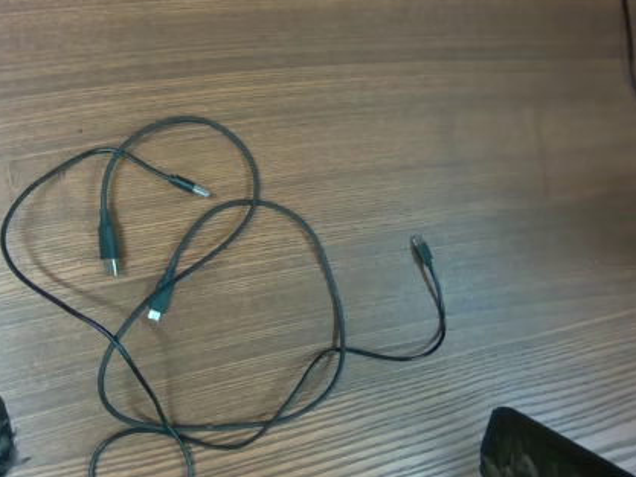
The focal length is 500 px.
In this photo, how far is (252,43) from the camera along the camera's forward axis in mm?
419

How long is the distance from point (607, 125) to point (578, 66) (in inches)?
2.70

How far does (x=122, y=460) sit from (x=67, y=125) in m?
0.26

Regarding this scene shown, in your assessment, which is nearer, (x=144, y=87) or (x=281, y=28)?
(x=144, y=87)

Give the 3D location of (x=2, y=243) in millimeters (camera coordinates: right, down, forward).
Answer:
(-220, 3, 320)

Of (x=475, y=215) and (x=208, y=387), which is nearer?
(x=208, y=387)

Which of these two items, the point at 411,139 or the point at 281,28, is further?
the point at 411,139

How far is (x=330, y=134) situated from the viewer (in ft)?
1.43

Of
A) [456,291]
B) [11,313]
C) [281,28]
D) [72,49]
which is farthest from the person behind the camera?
[456,291]

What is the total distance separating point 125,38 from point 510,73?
0.36 metres

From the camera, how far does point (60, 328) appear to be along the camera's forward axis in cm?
33.8

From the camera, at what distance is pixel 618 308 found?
53.3 centimetres

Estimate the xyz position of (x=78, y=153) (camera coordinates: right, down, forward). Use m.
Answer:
(-0.182, -0.065, 0.357)

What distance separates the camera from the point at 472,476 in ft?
1.48

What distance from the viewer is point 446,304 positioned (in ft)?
1.51

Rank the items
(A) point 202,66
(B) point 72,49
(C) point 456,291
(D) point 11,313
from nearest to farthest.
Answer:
(D) point 11,313
(B) point 72,49
(A) point 202,66
(C) point 456,291

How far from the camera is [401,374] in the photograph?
0.44 m

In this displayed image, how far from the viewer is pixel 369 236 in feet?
1.44

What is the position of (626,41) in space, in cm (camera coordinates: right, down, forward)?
(32.7, -21.0, 57.8)

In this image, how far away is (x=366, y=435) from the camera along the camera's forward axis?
41.8 cm

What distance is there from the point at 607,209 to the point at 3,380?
0.57 metres

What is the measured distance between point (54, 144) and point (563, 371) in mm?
497

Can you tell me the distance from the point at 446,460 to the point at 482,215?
0.734 feet
